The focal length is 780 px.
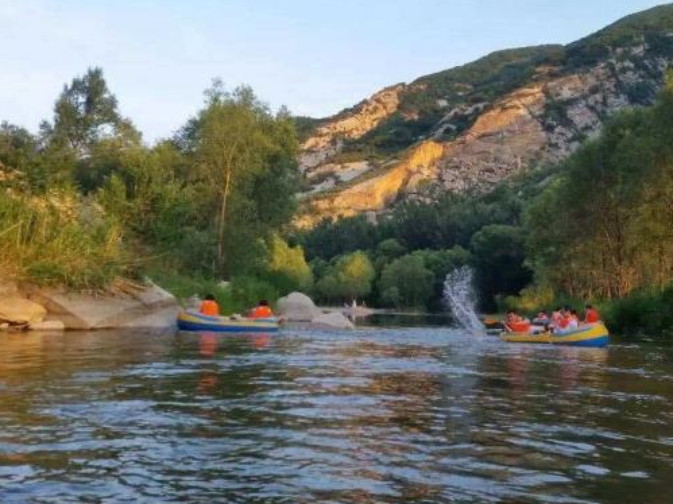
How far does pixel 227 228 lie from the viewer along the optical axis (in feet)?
165

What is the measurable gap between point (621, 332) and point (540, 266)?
1338 inches

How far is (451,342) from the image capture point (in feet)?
93.1

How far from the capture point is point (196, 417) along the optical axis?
10.1 m

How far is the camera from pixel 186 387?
13.1 m

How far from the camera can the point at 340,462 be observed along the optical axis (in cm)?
753

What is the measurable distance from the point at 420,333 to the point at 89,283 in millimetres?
14652

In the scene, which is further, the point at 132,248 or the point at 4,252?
the point at 132,248

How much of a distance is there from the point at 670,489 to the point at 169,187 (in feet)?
130

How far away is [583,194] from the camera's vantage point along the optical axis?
2092 inches

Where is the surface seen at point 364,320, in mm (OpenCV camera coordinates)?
(2293, 5445, 62337)

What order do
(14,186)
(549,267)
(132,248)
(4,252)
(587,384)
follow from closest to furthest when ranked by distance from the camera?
(587,384) < (4,252) < (14,186) < (132,248) < (549,267)

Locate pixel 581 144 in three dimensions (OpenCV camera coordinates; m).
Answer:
(17.33, -7.58, 53.70)

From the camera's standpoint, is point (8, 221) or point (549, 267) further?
point (549, 267)

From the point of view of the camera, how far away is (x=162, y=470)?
23.3 ft

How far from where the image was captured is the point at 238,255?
166 feet

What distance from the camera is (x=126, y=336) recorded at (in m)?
25.7

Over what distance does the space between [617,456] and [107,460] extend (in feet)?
16.7

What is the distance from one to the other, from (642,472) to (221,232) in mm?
43422

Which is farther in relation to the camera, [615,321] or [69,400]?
[615,321]

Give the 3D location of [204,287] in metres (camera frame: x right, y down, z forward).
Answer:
(-6.93, 1.88, 41.78)

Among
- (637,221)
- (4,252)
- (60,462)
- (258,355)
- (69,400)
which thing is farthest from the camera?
(637,221)

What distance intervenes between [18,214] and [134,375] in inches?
595
